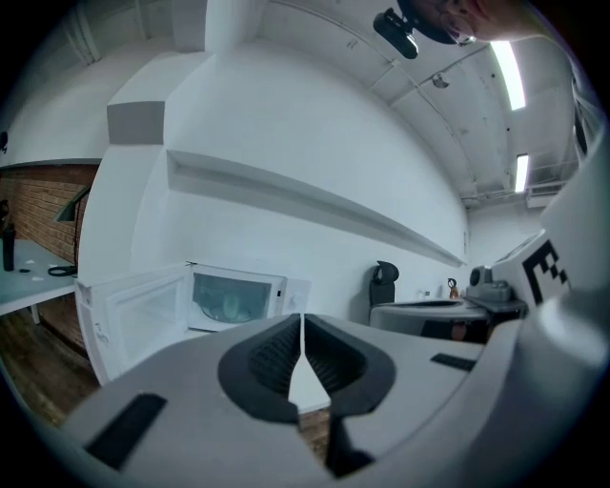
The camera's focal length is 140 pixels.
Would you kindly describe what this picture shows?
A fisheye view from a gripper with black fingers shows a white-walled room with a white microwave, a table by a brick wall on the left, and other equipment on the right.
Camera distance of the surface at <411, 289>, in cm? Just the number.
138
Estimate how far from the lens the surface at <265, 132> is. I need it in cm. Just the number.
62
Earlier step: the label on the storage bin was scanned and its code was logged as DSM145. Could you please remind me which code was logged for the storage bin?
The code logged for the storage bin was DSM145.
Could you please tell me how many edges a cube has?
Twelve edges.
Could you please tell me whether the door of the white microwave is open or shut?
It is open.
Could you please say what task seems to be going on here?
The gripper seems to be working at or near a microwave.
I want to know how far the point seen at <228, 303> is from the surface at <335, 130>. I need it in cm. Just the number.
115
